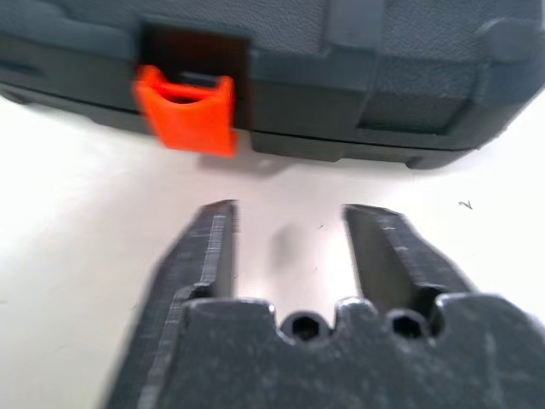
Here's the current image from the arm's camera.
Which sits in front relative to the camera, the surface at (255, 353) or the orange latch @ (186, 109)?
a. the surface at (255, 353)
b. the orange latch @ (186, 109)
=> a
